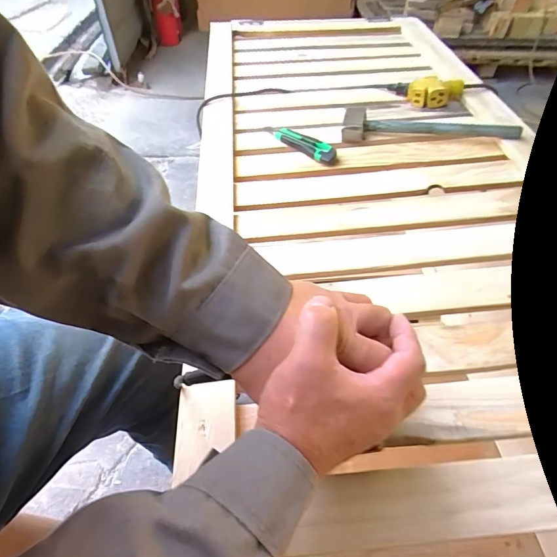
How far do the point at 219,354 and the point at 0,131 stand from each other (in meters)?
0.18

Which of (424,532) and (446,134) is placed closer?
(424,532)

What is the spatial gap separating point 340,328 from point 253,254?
0.283 feet

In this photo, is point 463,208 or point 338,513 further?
point 463,208

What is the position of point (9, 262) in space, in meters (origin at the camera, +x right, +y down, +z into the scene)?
(-0.162, -0.010, 0.225)

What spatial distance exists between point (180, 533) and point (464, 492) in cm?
27.5

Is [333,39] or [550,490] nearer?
[550,490]

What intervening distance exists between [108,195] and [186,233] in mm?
52

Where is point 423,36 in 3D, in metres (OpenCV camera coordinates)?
(0.443, -0.740, 1.157)

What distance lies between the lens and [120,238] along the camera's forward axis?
0.23 meters

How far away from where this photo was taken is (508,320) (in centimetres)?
46.0

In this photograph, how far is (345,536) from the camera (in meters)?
0.32

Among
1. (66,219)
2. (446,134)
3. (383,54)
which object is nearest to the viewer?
(66,219)

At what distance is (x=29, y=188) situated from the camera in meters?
0.21

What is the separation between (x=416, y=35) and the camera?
1.17 meters

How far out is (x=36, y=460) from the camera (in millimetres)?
364

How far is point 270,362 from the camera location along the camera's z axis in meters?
0.26

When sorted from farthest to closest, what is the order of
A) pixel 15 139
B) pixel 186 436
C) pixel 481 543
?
pixel 186 436, pixel 481 543, pixel 15 139

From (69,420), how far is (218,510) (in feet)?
0.88

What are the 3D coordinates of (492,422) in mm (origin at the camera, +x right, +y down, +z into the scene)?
(219, 147, 384)

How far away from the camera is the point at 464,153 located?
70.8cm

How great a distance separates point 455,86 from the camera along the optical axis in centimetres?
82.5

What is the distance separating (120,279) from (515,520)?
38.1 cm
